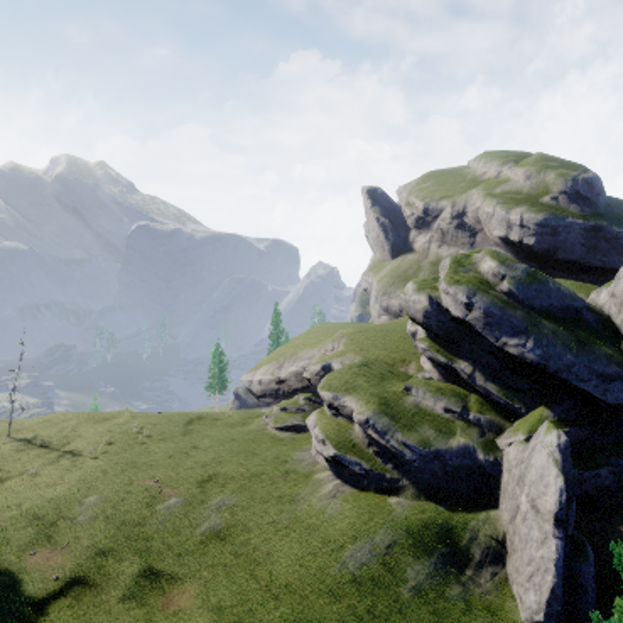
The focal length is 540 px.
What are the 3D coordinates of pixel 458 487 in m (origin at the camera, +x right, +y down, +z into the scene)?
(9.62, 10.88, 35.45)

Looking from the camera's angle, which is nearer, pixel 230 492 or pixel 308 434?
pixel 230 492

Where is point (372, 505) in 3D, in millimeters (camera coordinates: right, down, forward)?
(4078, 11455, 34990)

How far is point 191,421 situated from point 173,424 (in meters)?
1.79

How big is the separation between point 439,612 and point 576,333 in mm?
17760

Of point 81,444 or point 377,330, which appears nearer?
point 81,444

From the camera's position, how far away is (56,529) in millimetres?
35295

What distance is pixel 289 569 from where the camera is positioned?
31.8 m

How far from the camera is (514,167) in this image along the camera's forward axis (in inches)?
2614

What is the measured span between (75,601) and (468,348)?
26177mm

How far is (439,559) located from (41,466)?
29.0 metres

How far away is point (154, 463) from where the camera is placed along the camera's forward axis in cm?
4345

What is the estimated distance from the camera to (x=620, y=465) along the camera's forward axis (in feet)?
107

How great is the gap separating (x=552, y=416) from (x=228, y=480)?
22036 mm

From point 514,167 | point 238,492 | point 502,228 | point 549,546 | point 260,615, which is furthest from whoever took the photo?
point 514,167

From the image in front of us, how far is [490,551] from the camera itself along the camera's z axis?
31.8 meters

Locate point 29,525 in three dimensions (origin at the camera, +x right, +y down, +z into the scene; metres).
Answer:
(-15.04, 11.35, 35.36)

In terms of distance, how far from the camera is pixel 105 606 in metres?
30.4

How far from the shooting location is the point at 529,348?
3364 cm

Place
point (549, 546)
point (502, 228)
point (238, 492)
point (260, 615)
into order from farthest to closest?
point (502, 228)
point (238, 492)
point (260, 615)
point (549, 546)

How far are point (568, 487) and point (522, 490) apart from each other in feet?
8.43

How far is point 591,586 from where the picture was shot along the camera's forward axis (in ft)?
86.8

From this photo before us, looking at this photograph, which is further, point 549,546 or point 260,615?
point 260,615
